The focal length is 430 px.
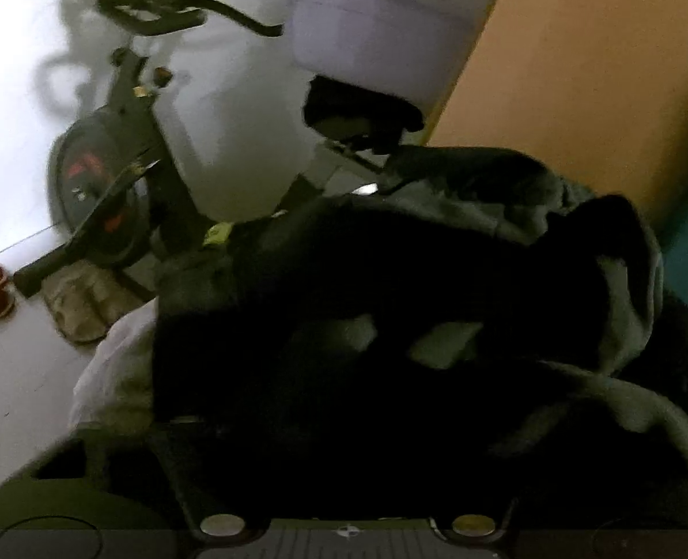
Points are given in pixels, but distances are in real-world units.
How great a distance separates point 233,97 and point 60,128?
590 mm

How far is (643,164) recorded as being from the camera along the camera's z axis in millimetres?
347

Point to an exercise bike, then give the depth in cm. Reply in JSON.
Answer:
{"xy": [114, 193], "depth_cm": 99.5}

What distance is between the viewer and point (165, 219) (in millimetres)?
1036

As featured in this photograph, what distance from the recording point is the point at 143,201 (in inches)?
39.72

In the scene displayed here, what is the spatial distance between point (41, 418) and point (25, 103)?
89.8 cm

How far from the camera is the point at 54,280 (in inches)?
44.03

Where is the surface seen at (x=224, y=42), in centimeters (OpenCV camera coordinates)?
(-36.9, -73.2, 114.3)

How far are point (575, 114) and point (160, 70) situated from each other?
2.883ft

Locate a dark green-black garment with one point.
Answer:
(432, 320)

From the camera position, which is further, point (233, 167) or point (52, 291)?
point (233, 167)

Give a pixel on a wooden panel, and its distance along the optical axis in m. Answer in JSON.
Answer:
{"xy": [604, 60], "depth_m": 0.324}

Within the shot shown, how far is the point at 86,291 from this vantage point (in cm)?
112.2

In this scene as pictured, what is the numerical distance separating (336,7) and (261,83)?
0.666 m

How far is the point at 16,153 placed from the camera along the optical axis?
0.994 m

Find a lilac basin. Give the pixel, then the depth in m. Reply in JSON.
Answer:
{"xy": [374, 49], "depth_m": 0.611}

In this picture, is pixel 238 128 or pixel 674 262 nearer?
pixel 674 262

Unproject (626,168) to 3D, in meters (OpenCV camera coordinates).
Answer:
(0.287, -0.116, 0.357)

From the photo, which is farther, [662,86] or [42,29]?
[42,29]

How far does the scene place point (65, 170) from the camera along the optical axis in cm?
107.6

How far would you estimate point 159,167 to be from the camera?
96.5cm
